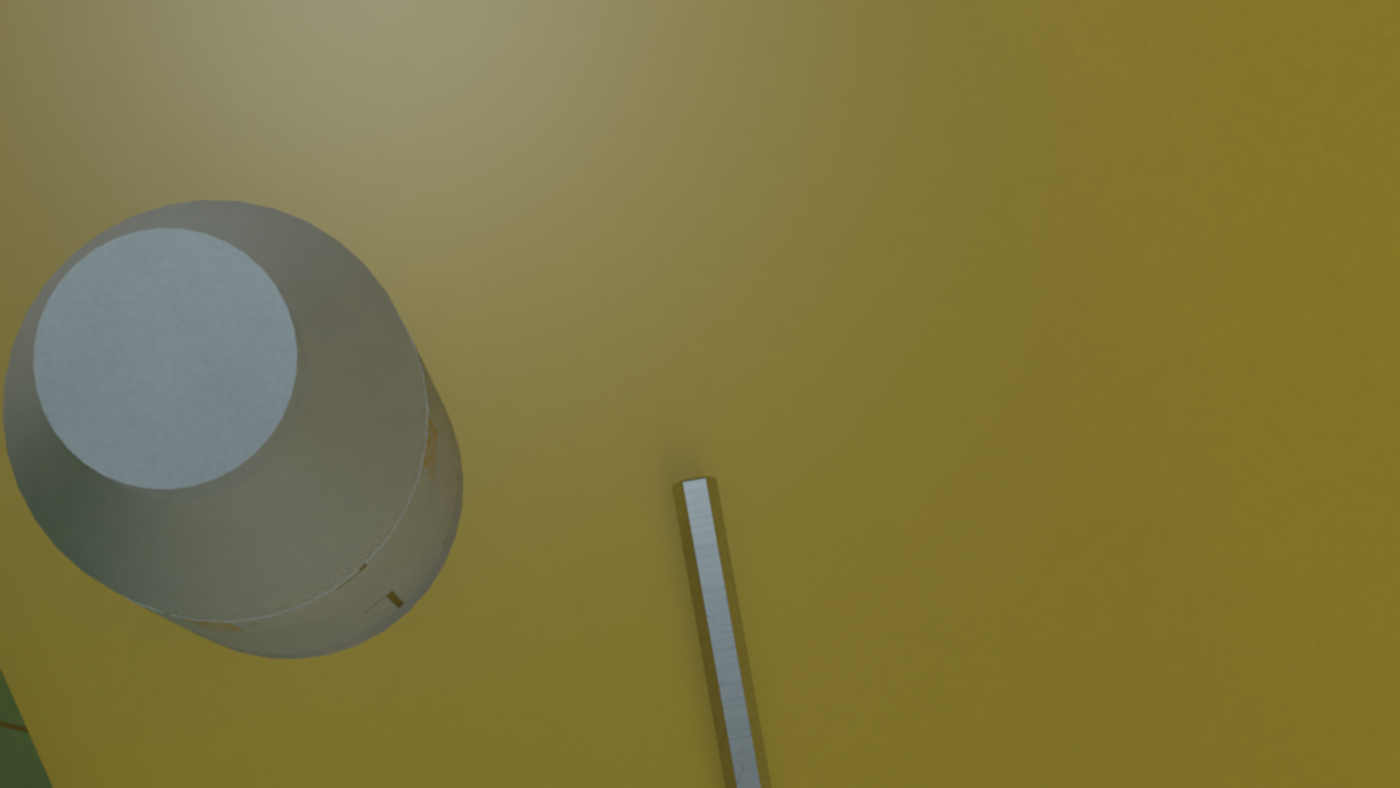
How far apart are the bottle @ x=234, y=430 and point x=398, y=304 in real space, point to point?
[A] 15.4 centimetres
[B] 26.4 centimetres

A

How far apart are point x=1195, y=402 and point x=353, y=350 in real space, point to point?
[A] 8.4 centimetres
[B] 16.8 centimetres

B

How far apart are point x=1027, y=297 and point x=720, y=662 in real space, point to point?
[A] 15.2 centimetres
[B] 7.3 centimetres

B

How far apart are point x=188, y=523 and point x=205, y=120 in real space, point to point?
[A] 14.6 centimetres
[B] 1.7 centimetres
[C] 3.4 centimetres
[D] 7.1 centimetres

A

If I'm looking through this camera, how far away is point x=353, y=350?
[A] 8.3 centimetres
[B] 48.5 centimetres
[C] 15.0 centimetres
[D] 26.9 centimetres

B

